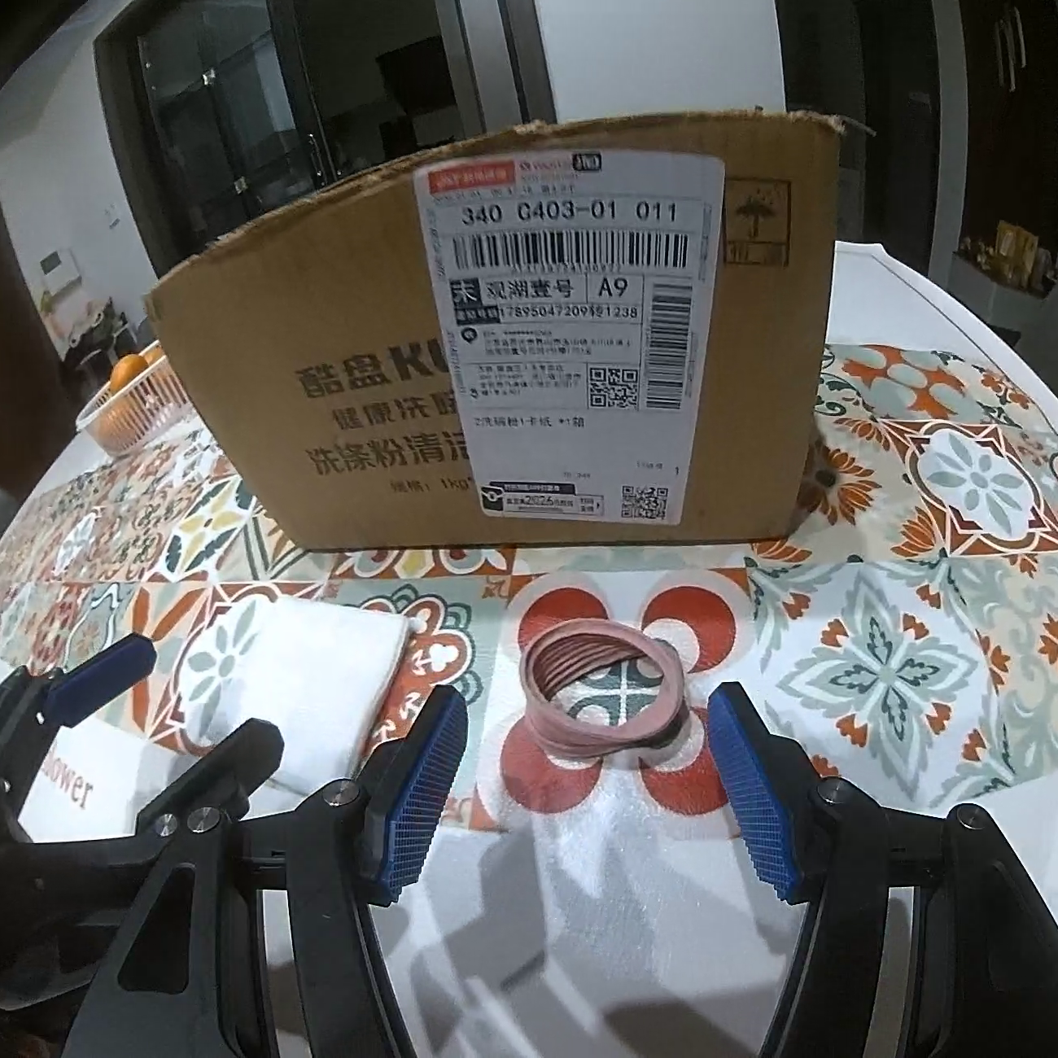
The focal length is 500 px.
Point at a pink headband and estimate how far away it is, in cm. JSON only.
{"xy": [575, 648], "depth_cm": 15.7}
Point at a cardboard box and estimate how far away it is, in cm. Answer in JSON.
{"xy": [303, 321], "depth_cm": 12.2}
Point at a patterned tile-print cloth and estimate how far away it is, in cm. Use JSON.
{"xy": [959, 626], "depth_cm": 15.0}
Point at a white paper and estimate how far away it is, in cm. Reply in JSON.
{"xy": [570, 266], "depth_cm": 11.0}
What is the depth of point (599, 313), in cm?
12.0
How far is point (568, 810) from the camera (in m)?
0.136
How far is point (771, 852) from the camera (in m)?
0.073
